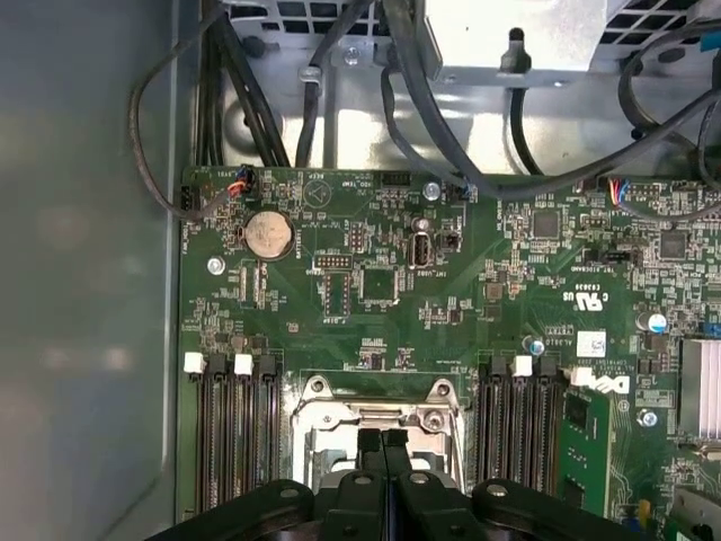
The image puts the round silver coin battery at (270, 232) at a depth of 19.2 cm.
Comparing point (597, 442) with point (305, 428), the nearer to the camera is point (597, 442).
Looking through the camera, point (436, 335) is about 19.9 cm away.
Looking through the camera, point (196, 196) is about 19.6 cm away.
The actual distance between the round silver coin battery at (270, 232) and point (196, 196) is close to 3.7 cm.
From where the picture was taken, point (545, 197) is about 19.9 cm away.
